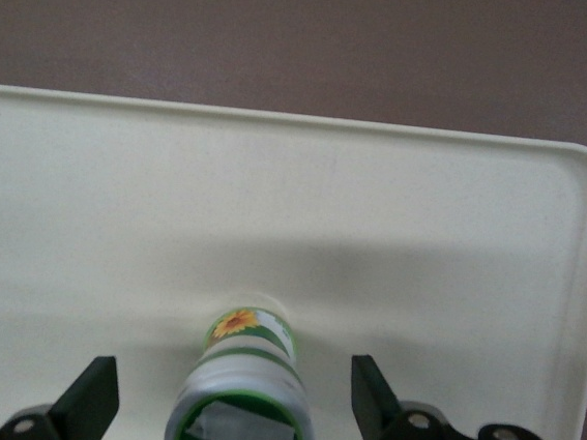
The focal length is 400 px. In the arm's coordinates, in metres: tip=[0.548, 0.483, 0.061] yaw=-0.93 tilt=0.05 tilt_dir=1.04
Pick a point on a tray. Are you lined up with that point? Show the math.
Tray: at (96, 224)
Where the gripper would land: (236, 359)
Gap right in the image ~ -0.083 m
Gap up in the image ~ 0.048 m
Image right, in the arm's axes = (cos(yaw), sin(yaw)) = (cos(-0.93), sin(-0.93)) = (0.598, -0.802)
Image up, in the arm's axes = (-sin(yaw), cos(yaw)) = (0.802, 0.598)
Move = gap right * image right + gap up * image up = -0.083 * (0.598, -0.802) + 0.048 * (0.802, 0.598) = (-0.011, 0.095) m
Target = tip + move = (0.548, 0.483) + (-0.011, 0.095) = (0.537, 0.578) m
Distance to move = sqrt((-0.011)**2 + 0.095**2) = 0.096 m
Lined up (within 0.02 m)? 0.096 >= 0.02, so no
